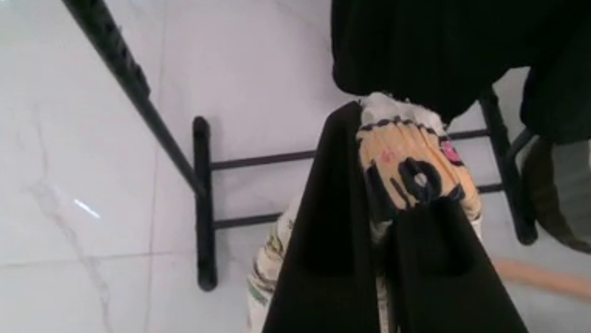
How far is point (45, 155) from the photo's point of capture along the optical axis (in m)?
1.23

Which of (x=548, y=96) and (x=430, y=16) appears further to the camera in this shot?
(x=430, y=16)

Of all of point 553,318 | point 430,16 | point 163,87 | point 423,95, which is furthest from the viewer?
point 163,87

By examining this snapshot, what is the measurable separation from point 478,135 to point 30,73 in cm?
114.5

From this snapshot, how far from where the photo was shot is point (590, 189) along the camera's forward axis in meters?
0.85

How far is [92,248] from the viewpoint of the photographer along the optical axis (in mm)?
1145

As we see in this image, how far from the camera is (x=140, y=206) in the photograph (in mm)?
1178

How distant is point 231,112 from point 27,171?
0.49 m

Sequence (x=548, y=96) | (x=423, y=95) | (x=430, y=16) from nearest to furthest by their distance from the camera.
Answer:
1. (x=548, y=96)
2. (x=430, y=16)
3. (x=423, y=95)

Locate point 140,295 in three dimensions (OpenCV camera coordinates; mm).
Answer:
(-328, 272, 1109)

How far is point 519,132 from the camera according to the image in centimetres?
119.2

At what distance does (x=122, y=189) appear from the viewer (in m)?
1.19

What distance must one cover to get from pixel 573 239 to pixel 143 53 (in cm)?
111.9

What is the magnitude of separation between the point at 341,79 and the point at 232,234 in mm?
469

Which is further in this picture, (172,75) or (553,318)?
(172,75)

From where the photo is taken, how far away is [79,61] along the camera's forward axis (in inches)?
51.85

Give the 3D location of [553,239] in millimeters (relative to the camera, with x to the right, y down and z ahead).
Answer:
(583, 164, 1116)

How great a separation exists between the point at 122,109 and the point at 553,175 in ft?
3.29

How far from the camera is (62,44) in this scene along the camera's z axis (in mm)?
1337

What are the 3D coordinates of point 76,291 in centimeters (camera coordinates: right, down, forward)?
(-46.4, 26.5, 111.4)

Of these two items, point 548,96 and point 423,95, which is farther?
point 423,95

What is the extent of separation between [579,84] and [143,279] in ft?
3.15

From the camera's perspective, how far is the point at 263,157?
47.98 inches
